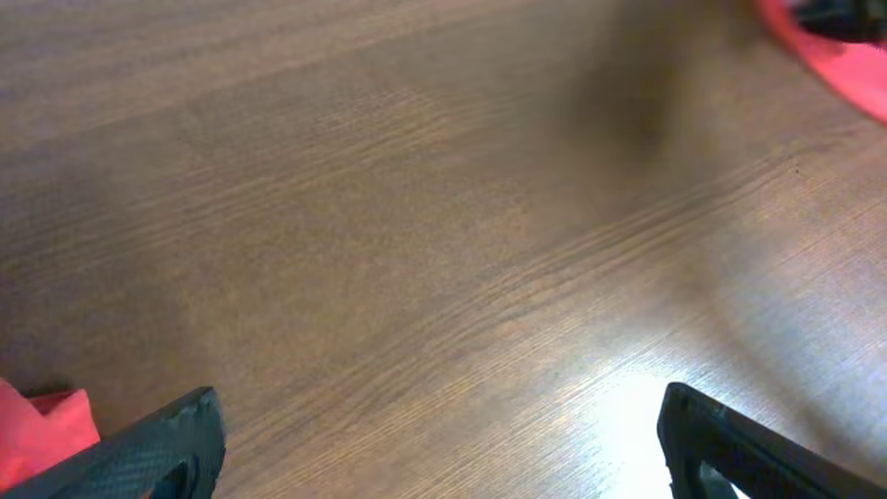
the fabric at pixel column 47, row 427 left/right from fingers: 20 cm to the left
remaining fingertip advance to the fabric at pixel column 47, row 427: 9 cm
